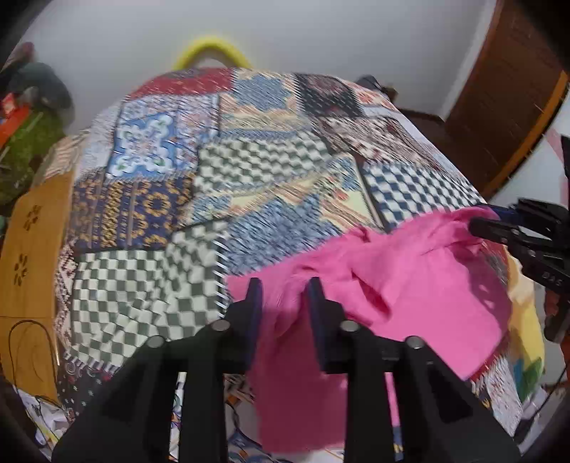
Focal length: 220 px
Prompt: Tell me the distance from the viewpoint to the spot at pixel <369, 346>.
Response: about 0.065 metres

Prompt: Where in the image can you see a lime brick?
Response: no lime brick visible

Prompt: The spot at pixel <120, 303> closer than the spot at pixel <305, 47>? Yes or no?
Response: yes

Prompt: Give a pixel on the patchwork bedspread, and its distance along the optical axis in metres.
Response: <214, 185>, 0.292 metres

